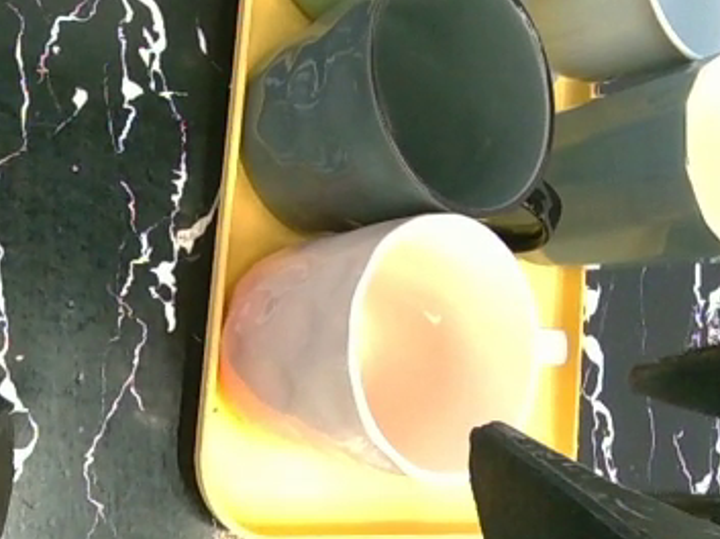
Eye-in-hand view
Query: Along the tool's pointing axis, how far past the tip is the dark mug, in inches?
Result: approximately 8.4 inches
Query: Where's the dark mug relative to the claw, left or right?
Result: right
